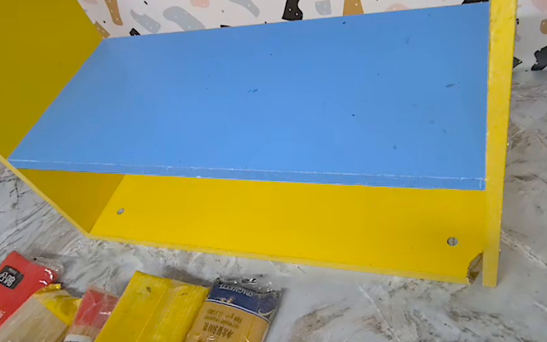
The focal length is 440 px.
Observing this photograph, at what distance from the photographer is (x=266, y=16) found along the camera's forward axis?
25.37 inches

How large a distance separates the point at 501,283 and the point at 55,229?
22.94 inches

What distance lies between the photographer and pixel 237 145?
1.315 ft

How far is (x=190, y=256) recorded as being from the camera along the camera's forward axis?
535 millimetres

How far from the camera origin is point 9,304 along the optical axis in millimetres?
553

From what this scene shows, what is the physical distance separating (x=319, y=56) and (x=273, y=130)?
0.311ft

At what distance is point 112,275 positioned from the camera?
22.09 inches

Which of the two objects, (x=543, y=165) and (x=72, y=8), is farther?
(x=72, y=8)

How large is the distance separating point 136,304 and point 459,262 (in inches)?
12.88

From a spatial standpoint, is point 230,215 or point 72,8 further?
point 72,8

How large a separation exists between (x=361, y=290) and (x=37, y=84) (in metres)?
0.424

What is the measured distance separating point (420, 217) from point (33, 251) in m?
0.523

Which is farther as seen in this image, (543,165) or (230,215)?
(230,215)

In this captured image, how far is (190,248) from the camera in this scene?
53.7 cm

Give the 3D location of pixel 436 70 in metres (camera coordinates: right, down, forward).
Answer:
(0.139, -0.078, 0.370)

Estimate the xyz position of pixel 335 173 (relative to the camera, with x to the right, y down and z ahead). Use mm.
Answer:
(49, 3, 341)

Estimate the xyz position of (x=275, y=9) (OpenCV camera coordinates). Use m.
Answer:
(0.007, -0.202, 0.630)

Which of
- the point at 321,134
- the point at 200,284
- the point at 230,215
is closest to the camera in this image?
the point at 321,134

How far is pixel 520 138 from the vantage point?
46.9cm

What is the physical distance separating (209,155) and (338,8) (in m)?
0.301

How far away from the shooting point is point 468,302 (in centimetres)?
37.5

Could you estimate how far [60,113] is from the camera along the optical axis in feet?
1.780

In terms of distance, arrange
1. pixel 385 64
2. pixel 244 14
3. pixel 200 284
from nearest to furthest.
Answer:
pixel 385 64, pixel 200 284, pixel 244 14
